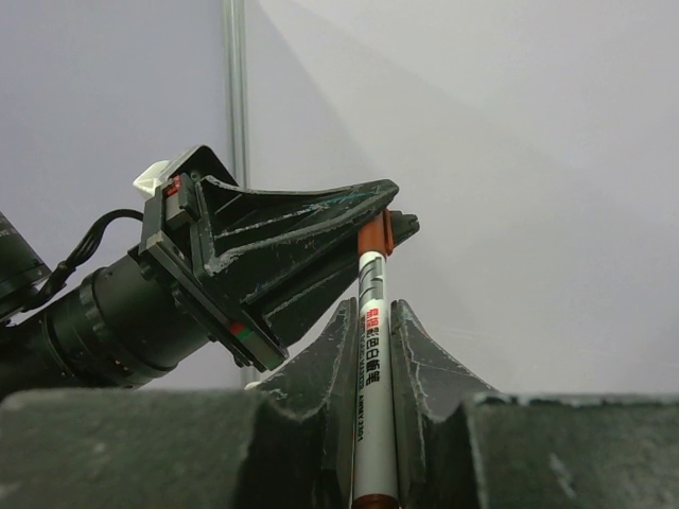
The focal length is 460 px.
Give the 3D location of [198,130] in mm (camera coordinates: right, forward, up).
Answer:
(-267, 904, 237)

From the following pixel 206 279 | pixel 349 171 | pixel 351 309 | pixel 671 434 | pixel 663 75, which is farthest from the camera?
pixel 349 171

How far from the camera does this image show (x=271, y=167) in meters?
0.956

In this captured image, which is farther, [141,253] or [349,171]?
[349,171]

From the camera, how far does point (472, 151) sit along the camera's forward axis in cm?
72.7

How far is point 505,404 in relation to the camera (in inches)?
1.28

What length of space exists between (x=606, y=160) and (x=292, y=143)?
0.564 meters

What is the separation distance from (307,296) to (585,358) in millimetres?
633

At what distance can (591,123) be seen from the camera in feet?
2.062

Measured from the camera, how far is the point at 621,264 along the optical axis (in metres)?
0.633

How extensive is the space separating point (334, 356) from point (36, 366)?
189mm

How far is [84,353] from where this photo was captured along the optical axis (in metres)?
0.220

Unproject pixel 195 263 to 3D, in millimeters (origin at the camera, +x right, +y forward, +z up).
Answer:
(-57, 191, -4)

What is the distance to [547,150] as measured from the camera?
66.5 cm

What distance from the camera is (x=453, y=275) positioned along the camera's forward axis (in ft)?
2.543

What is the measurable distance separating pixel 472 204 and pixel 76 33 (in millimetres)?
653

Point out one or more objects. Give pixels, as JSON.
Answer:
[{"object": "slim white-barrelled marker pen", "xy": [372, 371]}]
